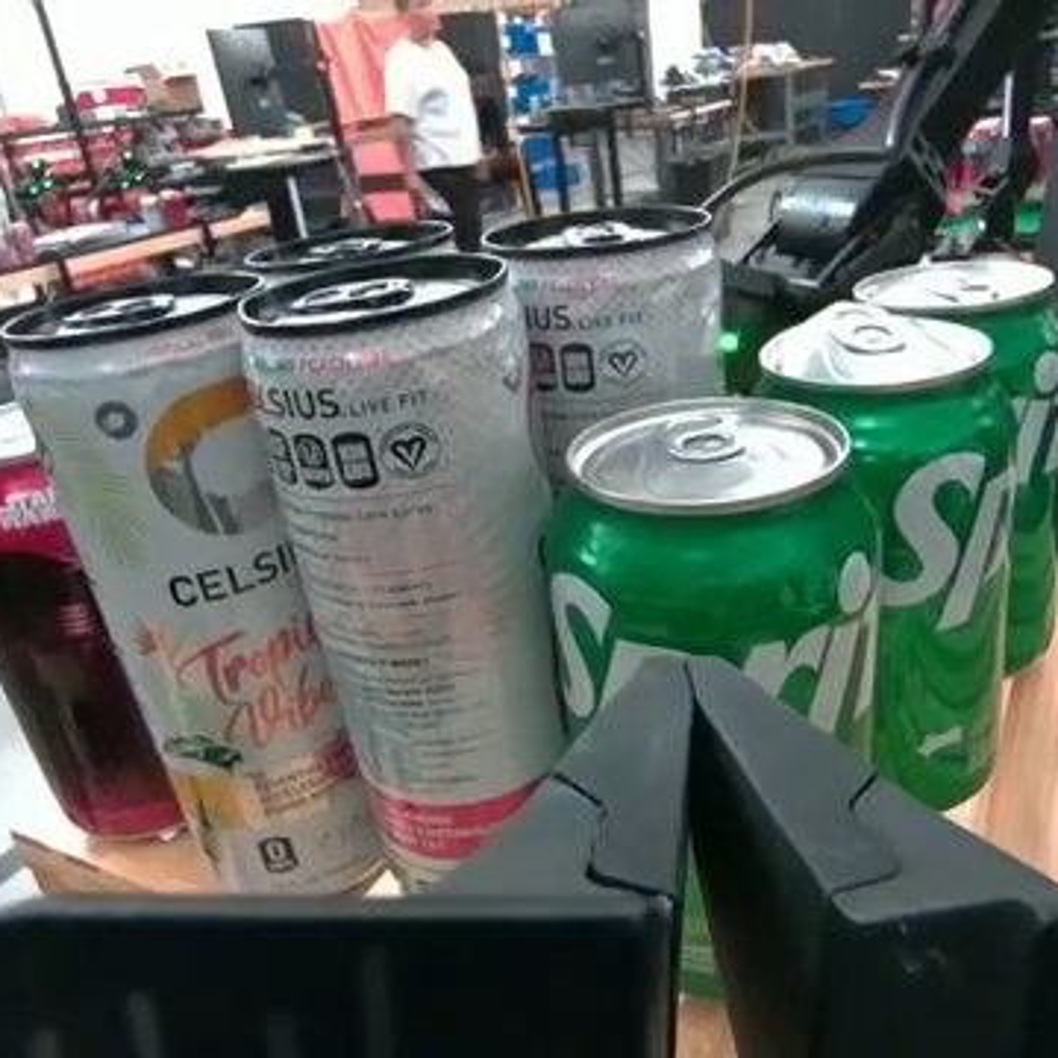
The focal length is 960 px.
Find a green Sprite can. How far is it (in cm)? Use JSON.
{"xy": [886, 368], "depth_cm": 20.8}
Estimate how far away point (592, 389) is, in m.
0.210
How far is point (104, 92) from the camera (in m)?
4.178
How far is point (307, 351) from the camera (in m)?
0.166
